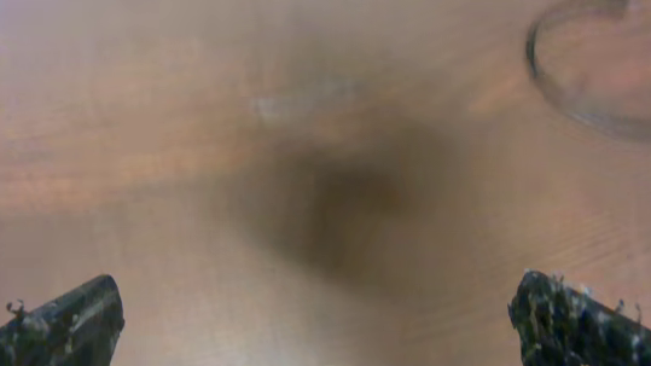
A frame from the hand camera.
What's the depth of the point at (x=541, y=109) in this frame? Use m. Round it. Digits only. 0.31
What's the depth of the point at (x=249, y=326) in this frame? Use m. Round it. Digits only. 0.25
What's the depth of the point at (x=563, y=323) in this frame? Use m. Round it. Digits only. 0.08
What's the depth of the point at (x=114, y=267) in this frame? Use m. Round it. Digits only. 0.26
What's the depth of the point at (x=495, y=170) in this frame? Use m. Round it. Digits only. 0.29
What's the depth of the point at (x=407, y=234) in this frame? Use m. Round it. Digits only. 0.27
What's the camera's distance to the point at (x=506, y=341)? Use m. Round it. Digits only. 0.25
